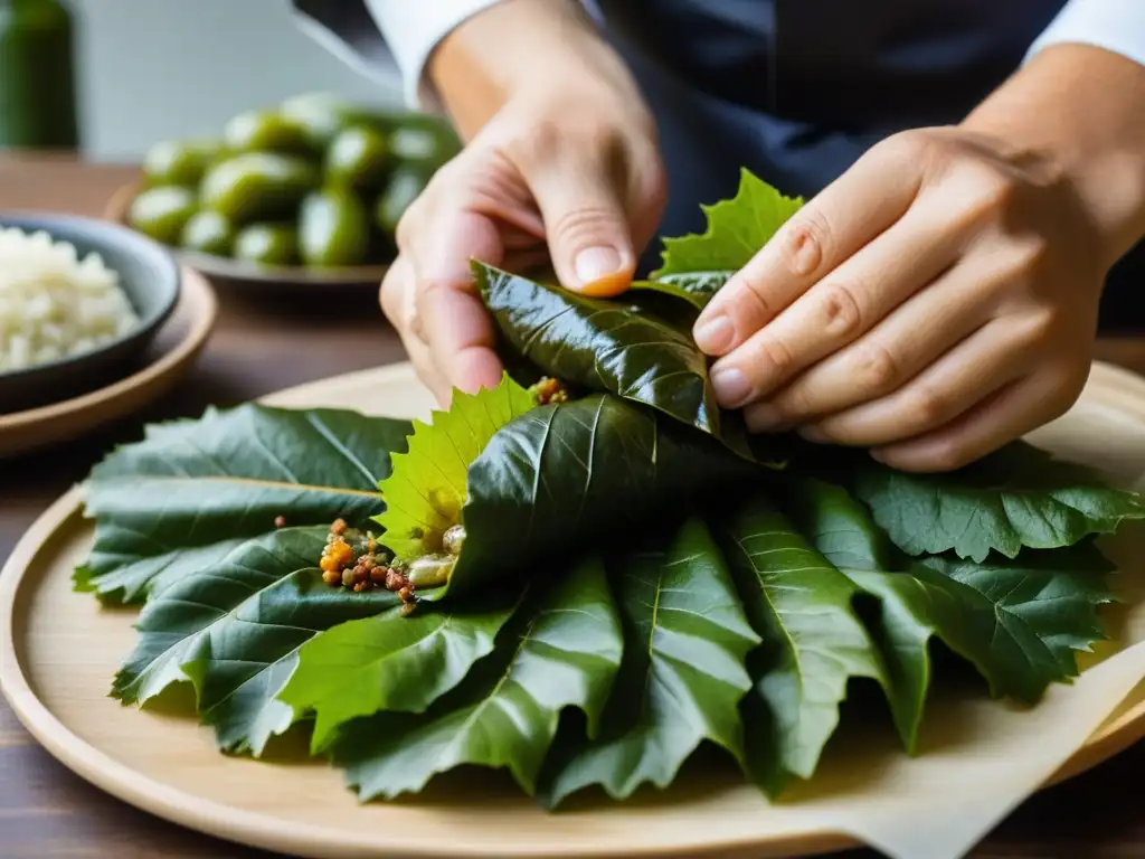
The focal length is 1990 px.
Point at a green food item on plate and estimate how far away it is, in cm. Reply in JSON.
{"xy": [257, 187], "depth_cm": 103.5}
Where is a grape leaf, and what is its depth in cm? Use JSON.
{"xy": [226, 490], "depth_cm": 70.3}
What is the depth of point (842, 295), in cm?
63.6
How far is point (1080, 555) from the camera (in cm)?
64.8
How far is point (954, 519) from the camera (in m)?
0.653
